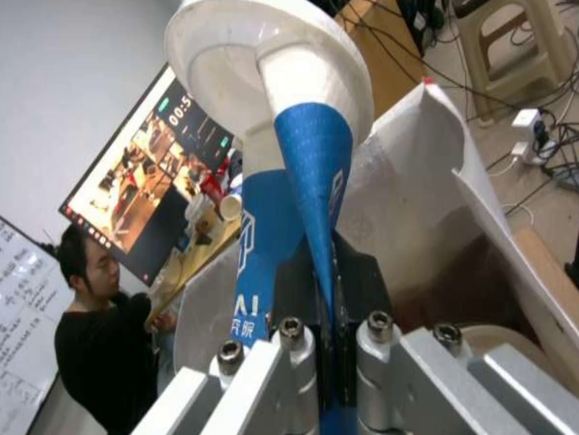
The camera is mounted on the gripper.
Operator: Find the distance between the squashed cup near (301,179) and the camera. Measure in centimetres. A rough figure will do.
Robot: approx. 13 centimetres
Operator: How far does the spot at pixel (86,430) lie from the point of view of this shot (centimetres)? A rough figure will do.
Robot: approx. 214 centimetres
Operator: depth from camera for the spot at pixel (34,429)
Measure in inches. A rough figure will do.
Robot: approx. 76 inches
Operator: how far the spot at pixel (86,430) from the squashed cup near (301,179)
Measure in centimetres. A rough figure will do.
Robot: approx. 269 centimetres
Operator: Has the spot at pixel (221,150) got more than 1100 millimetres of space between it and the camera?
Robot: yep
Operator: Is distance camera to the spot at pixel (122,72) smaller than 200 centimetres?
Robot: nope
